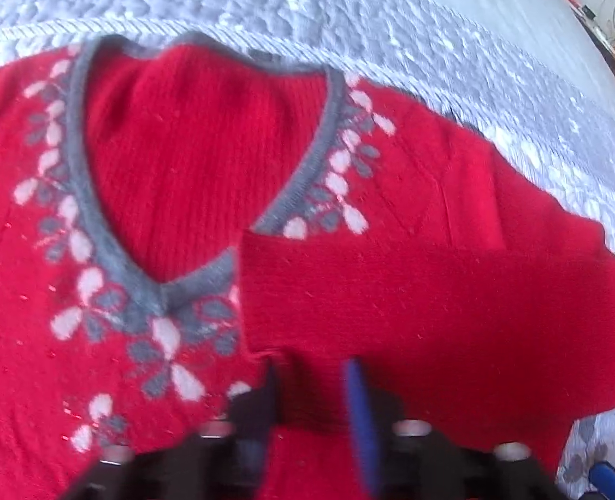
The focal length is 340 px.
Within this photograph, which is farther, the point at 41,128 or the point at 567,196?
the point at 567,196

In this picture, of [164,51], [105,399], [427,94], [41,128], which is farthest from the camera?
[427,94]

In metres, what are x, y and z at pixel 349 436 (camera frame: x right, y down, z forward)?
(0.016, 0.069, 0.111)

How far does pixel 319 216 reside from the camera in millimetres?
139

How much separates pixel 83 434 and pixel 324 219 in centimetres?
12.6

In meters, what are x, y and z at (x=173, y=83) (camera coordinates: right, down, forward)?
(-0.062, -0.079, 0.136)

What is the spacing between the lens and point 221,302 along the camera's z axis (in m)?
0.12

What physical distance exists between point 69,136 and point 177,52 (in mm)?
64

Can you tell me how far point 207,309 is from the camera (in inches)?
4.48

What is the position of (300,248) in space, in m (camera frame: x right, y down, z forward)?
(-0.003, 0.000, 0.122)

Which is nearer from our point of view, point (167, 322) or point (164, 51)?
point (167, 322)

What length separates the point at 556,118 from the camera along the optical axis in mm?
239

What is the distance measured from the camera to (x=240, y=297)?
0.12m

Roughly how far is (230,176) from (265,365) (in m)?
0.08

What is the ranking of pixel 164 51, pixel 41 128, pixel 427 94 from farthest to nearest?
pixel 427 94 > pixel 164 51 > pixel 41 128

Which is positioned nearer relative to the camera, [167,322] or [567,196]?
[167,322]

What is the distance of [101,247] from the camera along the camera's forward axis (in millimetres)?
110

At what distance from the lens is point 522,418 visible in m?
0.13

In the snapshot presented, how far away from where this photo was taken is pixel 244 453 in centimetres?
6.7

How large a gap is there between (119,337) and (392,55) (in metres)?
0.23

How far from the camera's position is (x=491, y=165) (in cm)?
18.0

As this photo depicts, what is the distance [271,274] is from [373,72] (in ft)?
0.49
